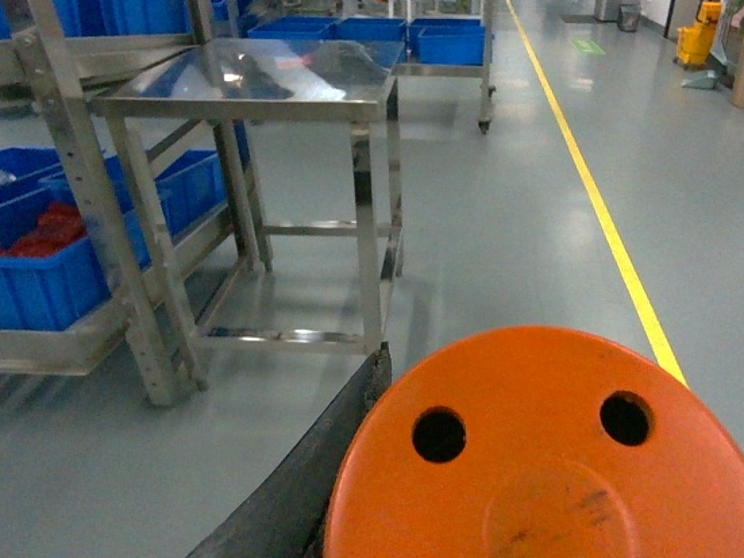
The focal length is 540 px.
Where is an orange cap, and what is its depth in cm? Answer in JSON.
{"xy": [555, 457], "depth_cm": 7.3}
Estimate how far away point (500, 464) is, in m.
0.073
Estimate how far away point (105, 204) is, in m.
1.079
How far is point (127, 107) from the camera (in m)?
1.025
